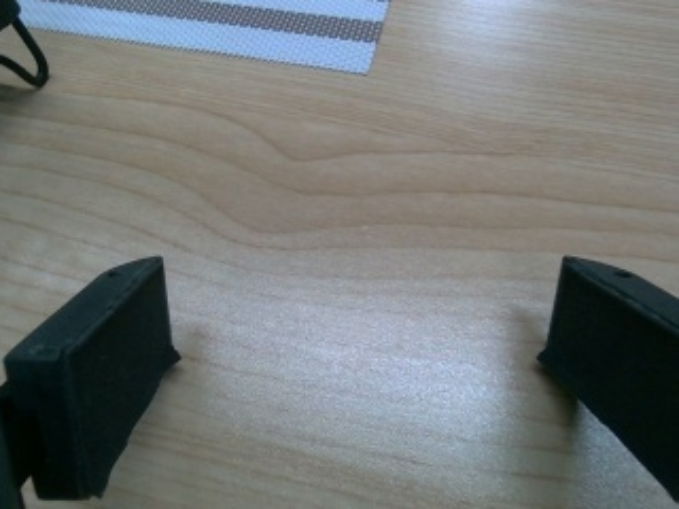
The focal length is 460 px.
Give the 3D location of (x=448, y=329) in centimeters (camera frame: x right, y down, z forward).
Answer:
(2.5, 1.7, 10.6)

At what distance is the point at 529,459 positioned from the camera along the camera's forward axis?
9.3 cm

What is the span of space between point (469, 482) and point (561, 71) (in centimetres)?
12.3

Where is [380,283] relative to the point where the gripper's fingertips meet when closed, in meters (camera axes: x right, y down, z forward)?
(0.006, -0.002, -0.002)

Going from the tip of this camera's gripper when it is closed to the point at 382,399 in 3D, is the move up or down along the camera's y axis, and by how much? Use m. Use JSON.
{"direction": "down", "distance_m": 0.022}

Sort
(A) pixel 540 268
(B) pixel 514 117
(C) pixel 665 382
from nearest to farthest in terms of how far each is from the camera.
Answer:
(C) pixel 665 382 < (A) pixel 540 268 < (B) pixel 514 117

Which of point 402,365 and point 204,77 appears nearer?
point 402,365

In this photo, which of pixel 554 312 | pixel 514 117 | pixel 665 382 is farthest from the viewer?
pixel 514 117

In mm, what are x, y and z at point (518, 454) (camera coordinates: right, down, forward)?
(36, 40, 94)

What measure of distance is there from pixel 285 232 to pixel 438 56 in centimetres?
8.0

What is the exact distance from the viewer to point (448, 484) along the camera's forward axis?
9.1 centimetres

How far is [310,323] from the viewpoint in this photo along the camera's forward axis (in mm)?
106

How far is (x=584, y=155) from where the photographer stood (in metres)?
0.130

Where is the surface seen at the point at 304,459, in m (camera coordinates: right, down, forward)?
(-0.007, 0.041, 0.092)

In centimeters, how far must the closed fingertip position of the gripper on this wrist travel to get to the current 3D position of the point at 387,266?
1.0

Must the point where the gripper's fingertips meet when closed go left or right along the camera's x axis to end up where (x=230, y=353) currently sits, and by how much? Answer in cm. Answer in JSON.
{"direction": "left", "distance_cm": 2.8}

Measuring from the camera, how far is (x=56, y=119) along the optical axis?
13.5 cm

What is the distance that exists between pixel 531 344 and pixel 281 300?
0.057m

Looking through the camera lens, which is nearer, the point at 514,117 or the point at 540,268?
the point at 540,268

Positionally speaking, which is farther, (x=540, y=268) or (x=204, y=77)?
(x=204, y=77)

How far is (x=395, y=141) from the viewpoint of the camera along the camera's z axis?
13.2 centimetres

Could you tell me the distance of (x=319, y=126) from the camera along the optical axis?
13.4 cm

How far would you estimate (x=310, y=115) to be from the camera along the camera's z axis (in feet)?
0.447

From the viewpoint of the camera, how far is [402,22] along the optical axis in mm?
157

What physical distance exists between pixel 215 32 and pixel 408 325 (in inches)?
4.68

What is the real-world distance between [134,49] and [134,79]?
1.5cm

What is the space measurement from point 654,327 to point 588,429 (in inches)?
1.49
